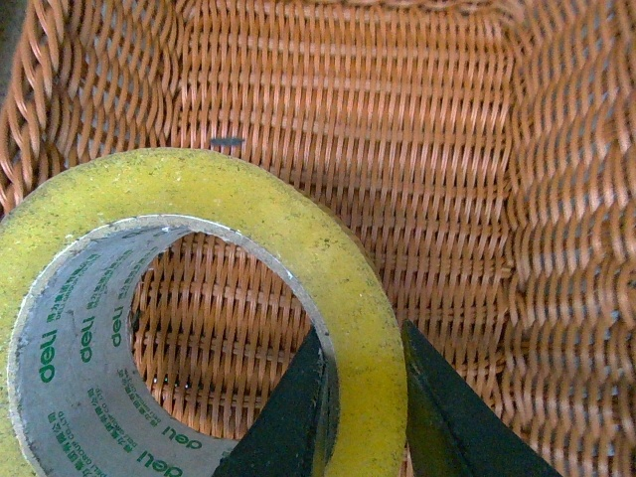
straight-line distance the point at <281, 195> to the tape at <228, 190> ... 1.1 centimeters
greater camera distance (the point at <87, 182>, the point at <475, 243>) ... the point at <475, 243>
the tape at <228, 190> z distance from camera ... 8.5 centimeters
the point at <533, 159> or the point at <281, 195> farther away ... the point at <533, 159>
farthest of the point at <428, 376> and the point at <257, 147> ... the point at <257, 147>
